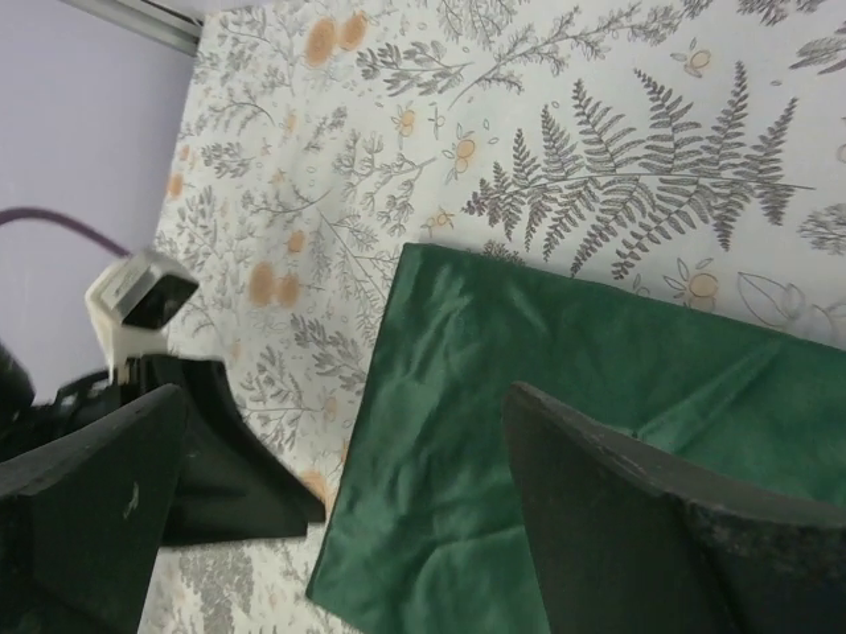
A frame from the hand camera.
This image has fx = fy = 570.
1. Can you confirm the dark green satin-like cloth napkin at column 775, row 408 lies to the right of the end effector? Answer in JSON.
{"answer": true}
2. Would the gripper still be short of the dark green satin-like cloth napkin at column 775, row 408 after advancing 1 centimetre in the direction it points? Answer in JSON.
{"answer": true}
